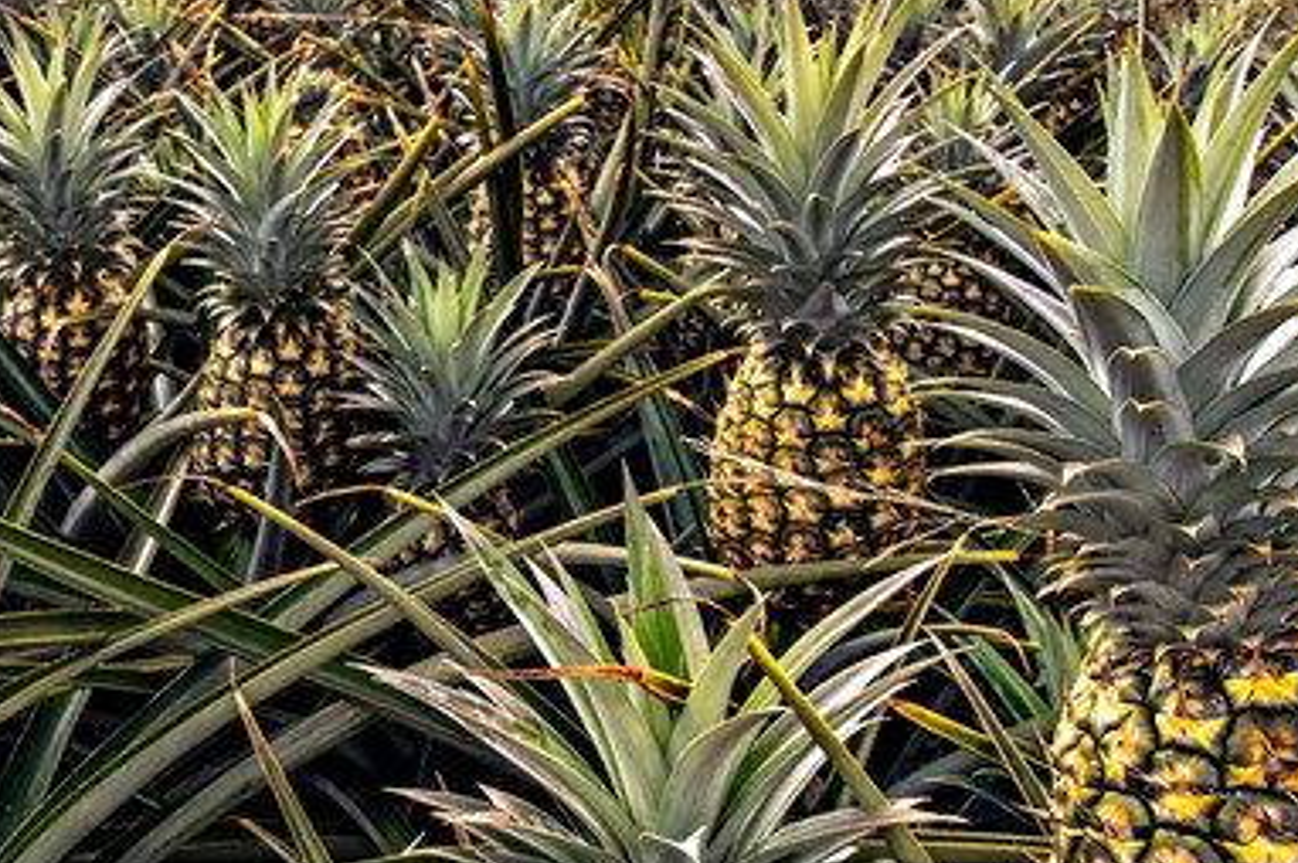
<question>What's the pineapple crown at (807, 174)'s width, in inches?</question>
<answer>Approximately 5.1 inches</answer>
<question>how big is the pineapple crown at (807, 174) lengthwise
(in inches)</question>
<answer>Approximately 7.3 inches</answer>
<question>So how long's the pineapple at (807, 287), in inches?</question>
<answer>Approximately 13.1 inches</answer>
